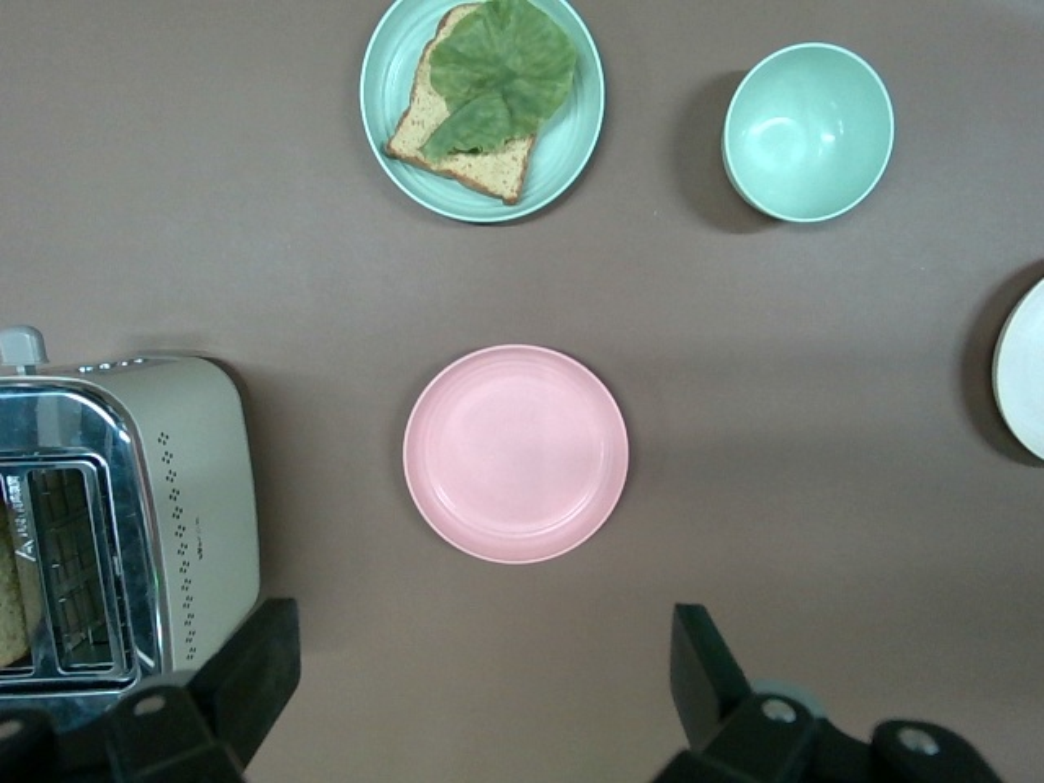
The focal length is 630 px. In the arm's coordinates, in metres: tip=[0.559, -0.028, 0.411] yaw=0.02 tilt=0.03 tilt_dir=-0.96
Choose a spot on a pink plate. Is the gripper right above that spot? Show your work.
Pink plate: at (516, 433)
Going straight down, the gripper lands at: (507, 415)
Error right in the picture: about 0.008 m
Error up in the picture: about -0.016 m
Picture right, in the arm's axes = (cos(yaw), sin(yaw)) = (cos(0.02), sin(0.02)) = (1.000, 0.020)
Picture up, in the arm's axes = (-sin(yaw), cos(yaw)) = (-0.020, 1.000)
Move = error right * picture right + error up * picture up = 0.008 * (1.000, 0.020) + (-0.016) * (-0.020, 1.000) = (0.008, -0.016) m
Target = tip + move = (0.559, -0.028) + (0.008, -0.016) = (0.567, -0.044) m
Length of the move = sqrt(0.008^2 + (-0.016)^2) = 0.018 m
Lined up (within 0.02 m)? 0.018 < 0.02, so yes
